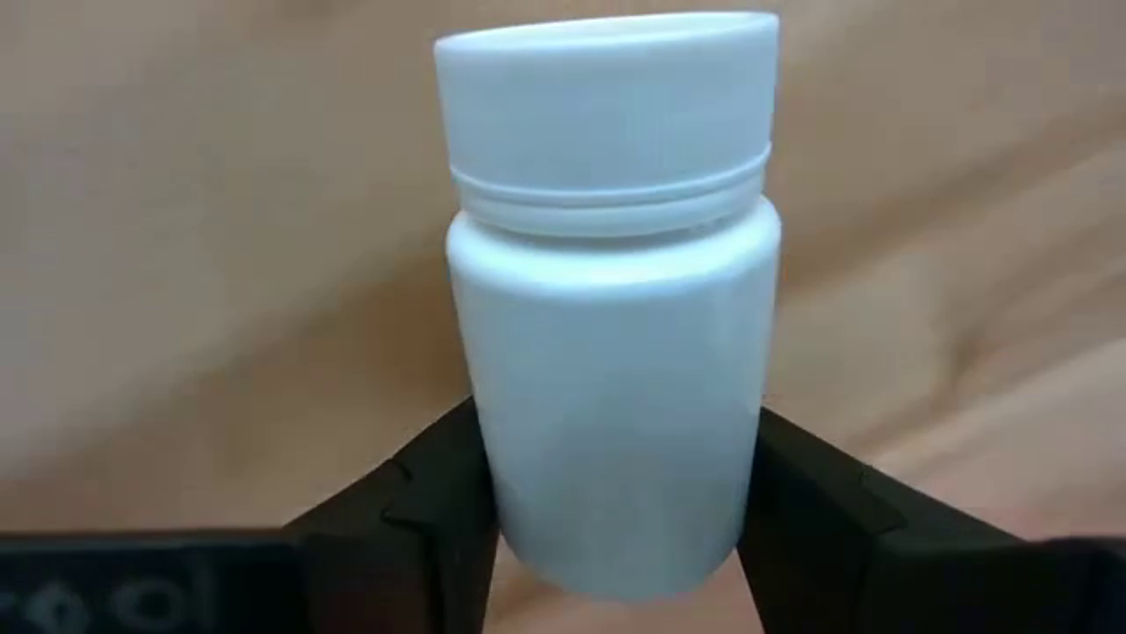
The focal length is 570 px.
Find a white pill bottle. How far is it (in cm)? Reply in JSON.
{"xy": [607, 317], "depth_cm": 5.7}
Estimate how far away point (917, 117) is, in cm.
9.8
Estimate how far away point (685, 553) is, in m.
0.07
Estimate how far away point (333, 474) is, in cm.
11.3
